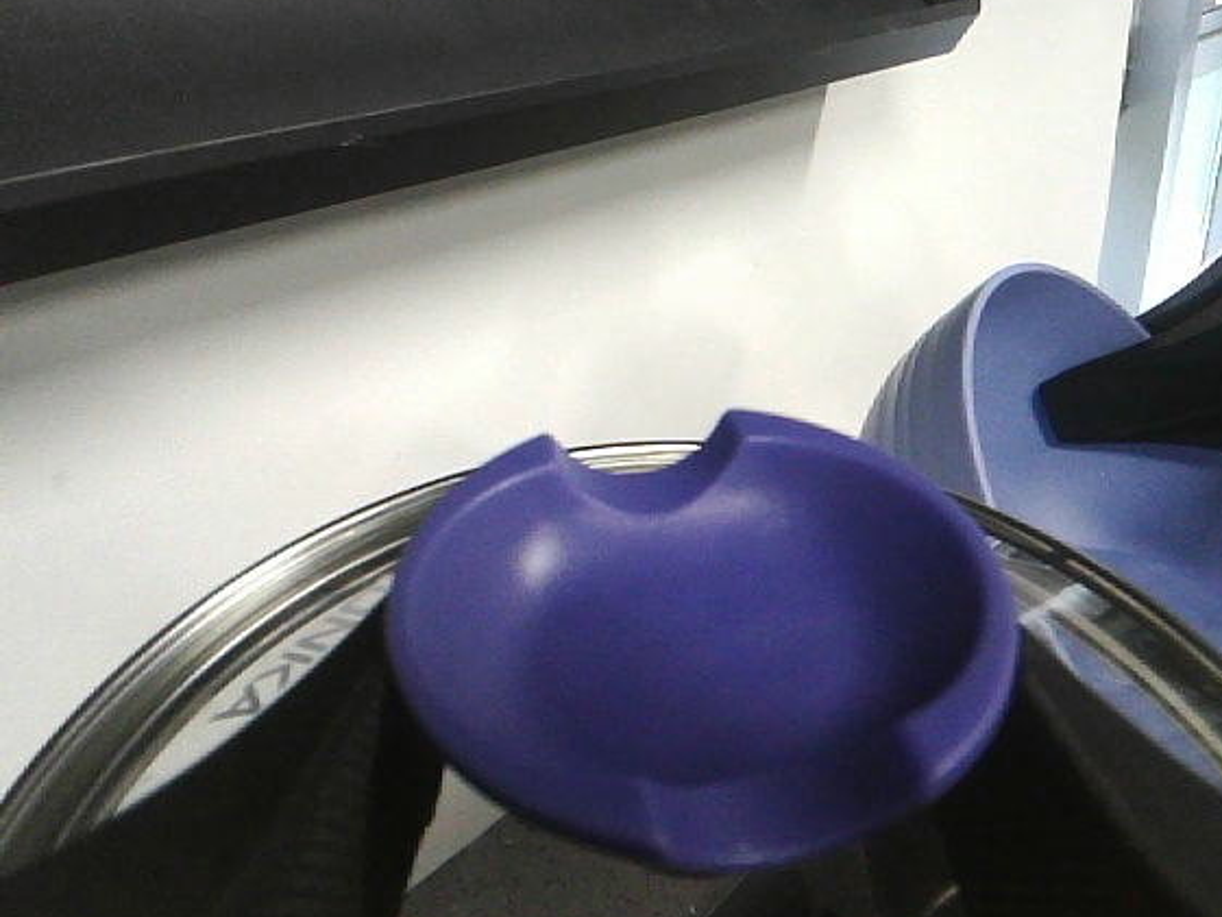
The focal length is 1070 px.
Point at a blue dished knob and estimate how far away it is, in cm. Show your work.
Pixel: (719, 663)
Endpoints: (402, 686), (1010, 604)
Span in the image = √((1010 - 402)² + (686 - 604)²) = 614 px
True span ≈ 5.8 cm
Distance from the camera = focal length × true span / span in the image = 1070 × 5.8 / 614 = 10.1 cm
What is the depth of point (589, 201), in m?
0.43
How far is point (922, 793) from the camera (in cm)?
8.8
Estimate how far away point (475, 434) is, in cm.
40.9
